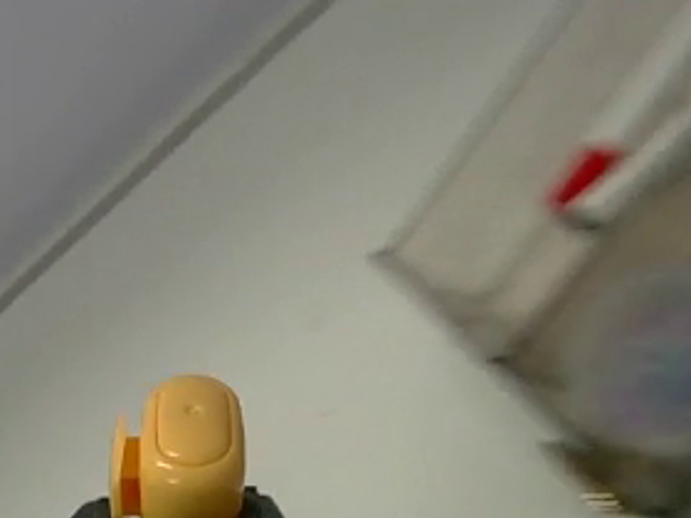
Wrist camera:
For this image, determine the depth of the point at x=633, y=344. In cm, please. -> 31.1 cm
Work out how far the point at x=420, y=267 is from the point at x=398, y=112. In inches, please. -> 3.5 in
